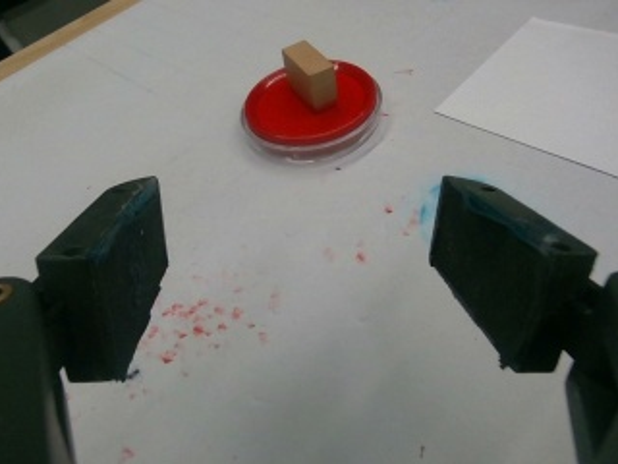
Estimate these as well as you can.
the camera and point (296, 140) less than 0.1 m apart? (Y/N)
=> N
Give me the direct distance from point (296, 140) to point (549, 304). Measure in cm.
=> 16.0 cm
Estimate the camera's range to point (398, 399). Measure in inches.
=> 5.9 in
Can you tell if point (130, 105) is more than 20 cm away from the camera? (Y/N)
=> Y
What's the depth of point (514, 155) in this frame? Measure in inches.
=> 8.3 in
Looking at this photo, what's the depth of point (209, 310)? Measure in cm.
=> 18.0 cm
